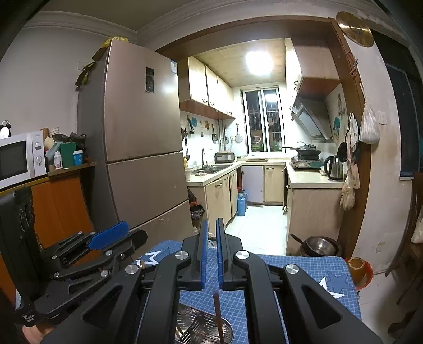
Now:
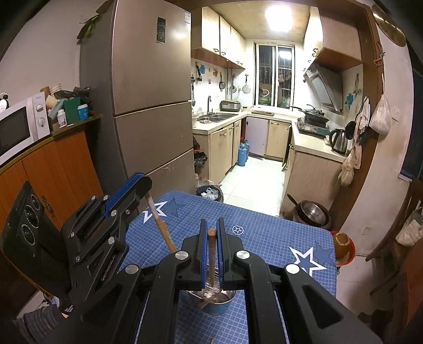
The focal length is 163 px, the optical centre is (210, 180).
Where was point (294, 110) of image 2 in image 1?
[287, 151]
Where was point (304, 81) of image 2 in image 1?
[292, 119]
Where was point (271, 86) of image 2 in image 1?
[262, 132]
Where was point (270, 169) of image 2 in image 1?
[270, 214]
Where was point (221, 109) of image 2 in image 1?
[216, 161]
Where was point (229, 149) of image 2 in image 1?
[227, 200]
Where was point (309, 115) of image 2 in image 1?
[301, 151]
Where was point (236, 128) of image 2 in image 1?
[231, 178]
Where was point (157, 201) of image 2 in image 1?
[151, 251]
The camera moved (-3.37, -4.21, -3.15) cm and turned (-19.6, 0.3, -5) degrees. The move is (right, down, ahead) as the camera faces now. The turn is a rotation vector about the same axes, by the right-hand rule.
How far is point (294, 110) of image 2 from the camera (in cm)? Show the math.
Same point in image 1: (287, 151)
Lens distortion: too large to triangulate
Depth by eye ≈ 259.2 cm
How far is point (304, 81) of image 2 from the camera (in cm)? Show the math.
Same point in image 1: (292, 119)
Lens distortion: too large to triangulate
Depth by eye ≈ 219.1 cm
